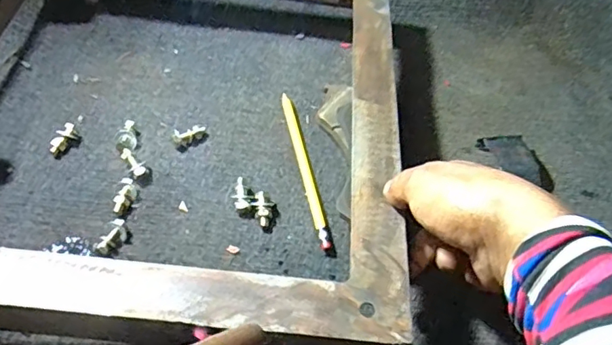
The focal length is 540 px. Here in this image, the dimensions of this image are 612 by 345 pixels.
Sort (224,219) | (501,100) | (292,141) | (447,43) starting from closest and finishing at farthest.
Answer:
(224,219)
(292,141)
(501,100)
(447,43)

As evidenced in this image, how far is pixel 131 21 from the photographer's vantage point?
0.60 meters

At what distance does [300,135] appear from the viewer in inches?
19.20

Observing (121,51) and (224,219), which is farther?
(121,51)

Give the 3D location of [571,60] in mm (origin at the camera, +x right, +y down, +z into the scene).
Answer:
(297, -126, 603)

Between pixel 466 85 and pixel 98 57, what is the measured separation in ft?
1.26

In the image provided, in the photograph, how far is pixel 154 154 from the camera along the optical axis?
1.536ft

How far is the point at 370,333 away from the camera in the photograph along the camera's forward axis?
0.31 meters

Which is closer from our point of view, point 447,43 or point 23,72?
point 23,72

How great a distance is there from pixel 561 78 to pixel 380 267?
373 millimetres

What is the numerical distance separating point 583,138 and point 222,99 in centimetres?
35.1

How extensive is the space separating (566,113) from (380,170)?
260 mm

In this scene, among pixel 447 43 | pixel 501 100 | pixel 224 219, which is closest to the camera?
pixel 224 219

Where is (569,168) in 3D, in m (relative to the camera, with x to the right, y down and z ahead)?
(0.243, -0.004, 0.496)

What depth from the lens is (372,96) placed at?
1.479ft

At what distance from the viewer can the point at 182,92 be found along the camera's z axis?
0.52 meters

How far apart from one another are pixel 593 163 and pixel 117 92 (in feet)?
1.49

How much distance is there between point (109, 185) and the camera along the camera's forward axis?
1.475 feet

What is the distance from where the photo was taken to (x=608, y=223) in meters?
0.46

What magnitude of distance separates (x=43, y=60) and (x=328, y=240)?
347 millimetres

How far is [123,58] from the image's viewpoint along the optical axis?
55.6 cm

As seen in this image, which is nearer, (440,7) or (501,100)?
(501,100)

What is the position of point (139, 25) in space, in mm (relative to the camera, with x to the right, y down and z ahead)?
(-185, -163, 600)
